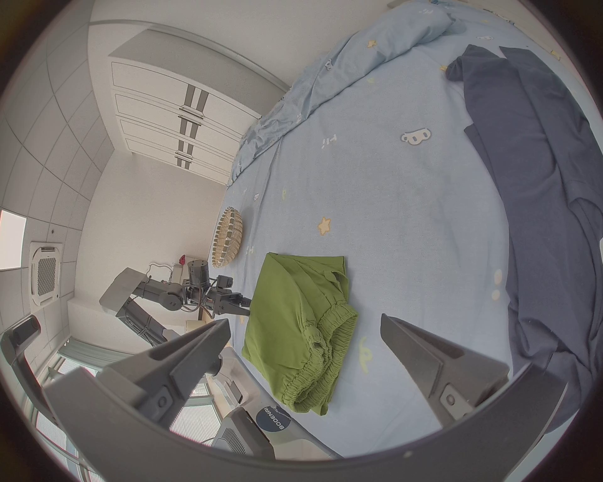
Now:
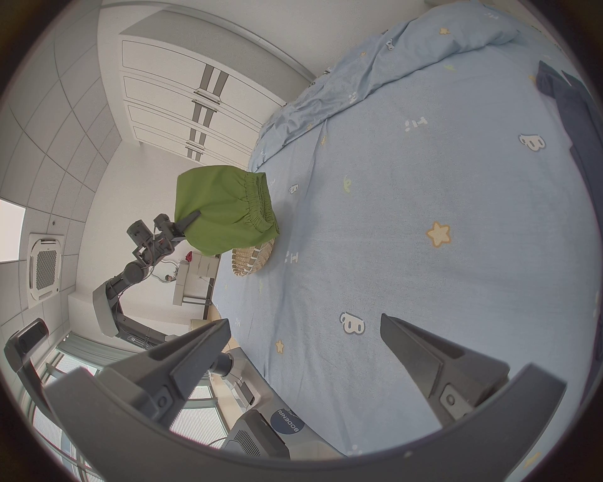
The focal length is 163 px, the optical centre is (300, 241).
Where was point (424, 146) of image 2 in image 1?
[329, 160]
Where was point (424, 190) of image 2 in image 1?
[321, 195]
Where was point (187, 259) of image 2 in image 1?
[181, 262]
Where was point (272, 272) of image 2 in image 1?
[239, 264]
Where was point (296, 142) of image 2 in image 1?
[262, 155]
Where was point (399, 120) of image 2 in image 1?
[320, 139]
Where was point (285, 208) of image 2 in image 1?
[250, 212]
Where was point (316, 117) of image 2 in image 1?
[275, 135]
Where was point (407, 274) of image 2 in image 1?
[304, 255]
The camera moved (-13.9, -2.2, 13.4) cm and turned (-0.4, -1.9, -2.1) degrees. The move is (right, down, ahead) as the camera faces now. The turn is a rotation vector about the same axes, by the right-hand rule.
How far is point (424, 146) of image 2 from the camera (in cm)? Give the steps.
Match in image 1: (329, 160)
Lens distortion: too large to triangulate
Depth by eye ≈ 22.7 cm
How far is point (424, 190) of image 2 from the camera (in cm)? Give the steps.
Match in image 1: (321, 195)
Lens distortion: too large to triangulate
Depth by eye ≈ 21.9 cm
